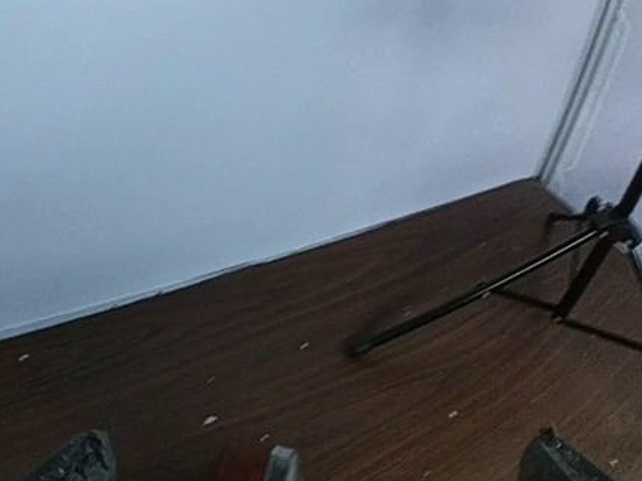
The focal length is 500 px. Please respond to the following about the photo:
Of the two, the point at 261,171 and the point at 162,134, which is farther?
the point at 261,171

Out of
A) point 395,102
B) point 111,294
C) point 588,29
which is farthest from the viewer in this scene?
point 588,29

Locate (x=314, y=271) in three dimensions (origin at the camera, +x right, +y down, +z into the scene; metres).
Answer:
(-0.009, 0.040, 0.641)

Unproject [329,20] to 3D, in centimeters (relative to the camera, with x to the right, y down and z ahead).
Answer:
(0.9, -22.7, 48.7)

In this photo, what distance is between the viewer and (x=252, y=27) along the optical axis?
1.467 ft

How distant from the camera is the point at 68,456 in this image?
0.081m

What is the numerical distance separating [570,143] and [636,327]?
0.397 m

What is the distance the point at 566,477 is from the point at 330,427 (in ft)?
1.404

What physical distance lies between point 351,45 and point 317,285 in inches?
11.41

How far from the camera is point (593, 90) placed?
80.7 centimetres

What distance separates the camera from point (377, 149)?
0.645 m

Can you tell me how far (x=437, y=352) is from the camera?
0.569 meters

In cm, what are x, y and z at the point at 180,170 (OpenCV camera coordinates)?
(-14.5, -7.2, 50.3)

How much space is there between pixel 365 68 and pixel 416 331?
31.4cm

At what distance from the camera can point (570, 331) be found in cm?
62.4

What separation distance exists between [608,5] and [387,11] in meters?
0.493

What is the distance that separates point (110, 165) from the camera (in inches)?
17.90

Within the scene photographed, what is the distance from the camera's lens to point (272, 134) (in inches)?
21.20

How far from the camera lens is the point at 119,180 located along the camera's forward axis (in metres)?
0.470

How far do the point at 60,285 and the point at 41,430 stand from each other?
0.163 metres

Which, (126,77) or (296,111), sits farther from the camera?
(296,111)

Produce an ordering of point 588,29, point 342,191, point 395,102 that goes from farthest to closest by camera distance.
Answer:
1. point 588,29
2. point 342,191
3. point 395,102
